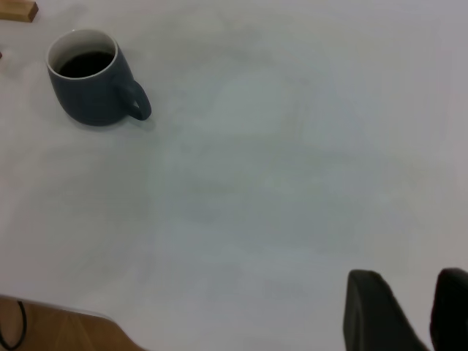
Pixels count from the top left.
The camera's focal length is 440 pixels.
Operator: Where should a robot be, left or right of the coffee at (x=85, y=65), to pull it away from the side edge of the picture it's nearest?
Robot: right
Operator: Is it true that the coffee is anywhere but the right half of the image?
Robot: yes
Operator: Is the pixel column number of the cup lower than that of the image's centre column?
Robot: yes
